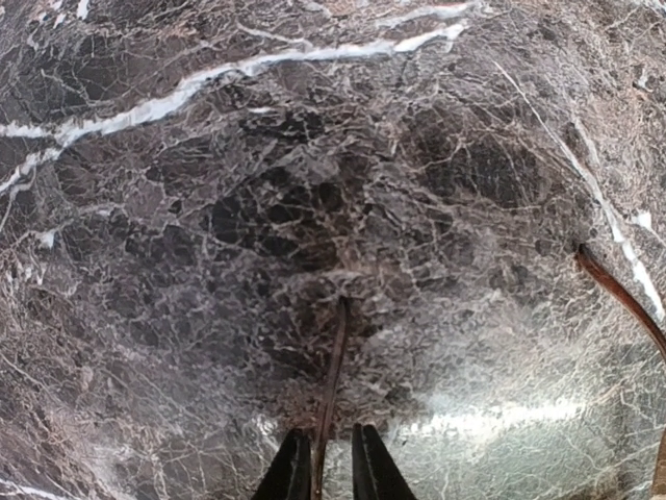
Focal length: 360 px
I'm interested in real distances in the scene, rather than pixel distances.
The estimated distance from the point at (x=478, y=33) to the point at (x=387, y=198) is 6.3 cm.
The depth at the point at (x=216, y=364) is 10.6 cm.
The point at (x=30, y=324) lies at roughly 11.2 cm from the camera.
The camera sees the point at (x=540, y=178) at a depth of 9.5 cm.
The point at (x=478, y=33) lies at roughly 9.2 cm from the camera.
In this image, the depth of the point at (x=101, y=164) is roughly 10.4 cm.
